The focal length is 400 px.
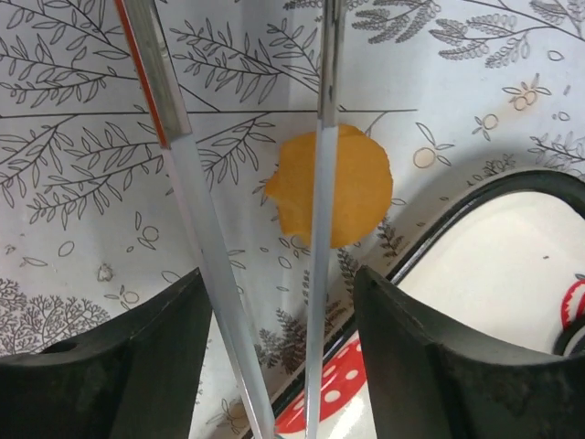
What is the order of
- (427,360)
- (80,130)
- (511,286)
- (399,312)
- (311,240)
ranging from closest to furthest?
(427,360), (399,312), (80,130), (311,240), (511,286)

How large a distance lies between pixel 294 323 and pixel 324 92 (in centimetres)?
9.5

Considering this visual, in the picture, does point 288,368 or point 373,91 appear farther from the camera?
point 288,368

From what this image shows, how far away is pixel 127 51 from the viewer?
11.9cm

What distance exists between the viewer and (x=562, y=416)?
1.66 inches

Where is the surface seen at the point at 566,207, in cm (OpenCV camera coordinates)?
(11.0, -0.5, 16.0)

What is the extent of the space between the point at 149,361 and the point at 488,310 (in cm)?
15.4

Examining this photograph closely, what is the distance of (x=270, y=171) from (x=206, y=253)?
0.123 feet

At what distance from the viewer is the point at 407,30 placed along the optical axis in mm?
131

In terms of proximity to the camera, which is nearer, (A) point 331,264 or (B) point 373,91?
(B) point 373,91

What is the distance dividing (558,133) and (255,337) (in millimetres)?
147

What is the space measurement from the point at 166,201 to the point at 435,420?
0.11 metres

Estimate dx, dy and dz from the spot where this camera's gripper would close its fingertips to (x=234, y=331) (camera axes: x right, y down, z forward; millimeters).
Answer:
(-19, 23, 3)

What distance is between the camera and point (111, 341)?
7.6 cm

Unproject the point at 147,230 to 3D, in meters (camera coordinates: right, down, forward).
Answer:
(-0.052, 0.004, 0.142)

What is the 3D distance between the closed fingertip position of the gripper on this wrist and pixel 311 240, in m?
0.02

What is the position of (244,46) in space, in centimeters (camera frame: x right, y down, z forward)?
(-1.5, -5.4, 12.4)

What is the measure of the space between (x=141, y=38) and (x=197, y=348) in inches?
3.77

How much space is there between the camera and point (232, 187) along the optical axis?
14.1cm

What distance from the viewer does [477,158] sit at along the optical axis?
0.15 meters

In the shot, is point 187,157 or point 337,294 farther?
point 337,294

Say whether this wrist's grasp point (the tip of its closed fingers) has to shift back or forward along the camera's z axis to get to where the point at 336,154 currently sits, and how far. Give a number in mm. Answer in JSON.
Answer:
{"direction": "back", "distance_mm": 22}

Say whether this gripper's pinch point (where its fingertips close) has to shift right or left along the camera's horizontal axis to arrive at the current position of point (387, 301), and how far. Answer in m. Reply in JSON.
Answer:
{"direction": "right", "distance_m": 0.029}

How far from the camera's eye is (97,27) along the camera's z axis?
115mm

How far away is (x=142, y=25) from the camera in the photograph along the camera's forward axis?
114 mm

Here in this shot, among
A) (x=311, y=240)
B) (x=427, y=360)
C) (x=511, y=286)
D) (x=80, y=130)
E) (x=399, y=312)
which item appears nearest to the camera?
(x=427, y=360)

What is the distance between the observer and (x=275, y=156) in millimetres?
139
